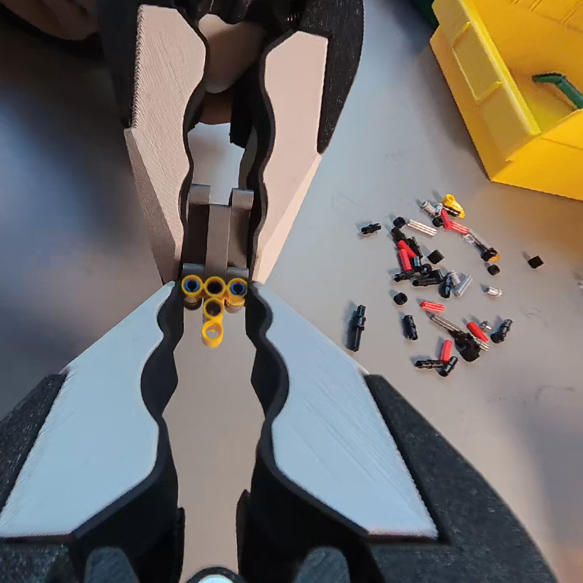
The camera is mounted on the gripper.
A string stretched from pixel [528, 16] to pixel [164, 267] would measure fifty-one centimetres.
Weighing pixel [162, 234] against pixel [573, 45] for camera distance, the nearer is pixel [162, 234].
The direct distance between pixel [433, 198] and pixel [366, 418] works out to thirty-one centimetres.
The estimated depth of pixel [528, 16] from the camera is fifty centimetres.
Of the pair pixel [540, 389] and pixel [164, 267], the one farther out is pixel [540, 389].
